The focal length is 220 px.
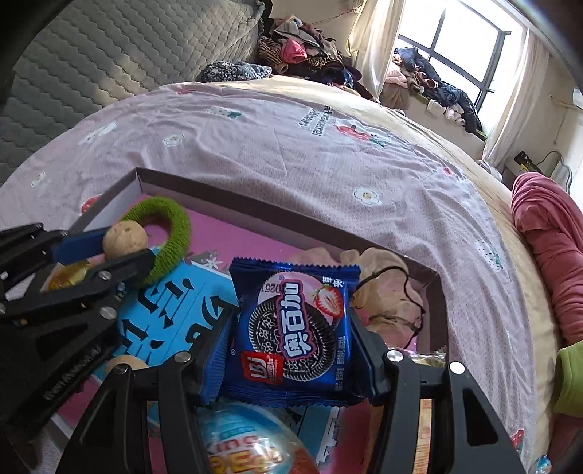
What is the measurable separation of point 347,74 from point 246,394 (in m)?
1.835

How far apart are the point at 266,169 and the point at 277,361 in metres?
0.215

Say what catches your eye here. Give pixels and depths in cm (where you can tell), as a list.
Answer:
- egg-shaped candy [251, 441]: 6.7 cm
- blue cookie packet [291, 328]: 9.4 cm
- cord [399, 268]
- walnut [124, 235]: 11.4 cm

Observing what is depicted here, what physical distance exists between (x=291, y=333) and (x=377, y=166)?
1.023 ft

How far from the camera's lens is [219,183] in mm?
211

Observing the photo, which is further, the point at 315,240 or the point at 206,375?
the point at 315,240

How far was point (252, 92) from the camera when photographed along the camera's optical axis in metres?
0.473

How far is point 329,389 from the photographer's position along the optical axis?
0.265 feet

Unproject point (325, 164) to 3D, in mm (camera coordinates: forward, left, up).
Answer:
(273, -47, 118)

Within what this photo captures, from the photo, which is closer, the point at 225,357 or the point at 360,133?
the point at 225,357

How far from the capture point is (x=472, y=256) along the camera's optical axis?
233 millimetres

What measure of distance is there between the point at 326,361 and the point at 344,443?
75 millimetres

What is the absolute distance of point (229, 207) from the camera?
0.181 m

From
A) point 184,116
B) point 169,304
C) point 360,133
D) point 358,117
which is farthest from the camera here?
point 358,117

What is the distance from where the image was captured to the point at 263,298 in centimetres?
10.2

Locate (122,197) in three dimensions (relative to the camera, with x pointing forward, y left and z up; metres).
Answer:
(0.166, 0.161, 0.056)

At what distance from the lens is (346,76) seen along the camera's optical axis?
1.208 meters

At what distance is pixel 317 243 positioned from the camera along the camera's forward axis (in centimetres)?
18.0
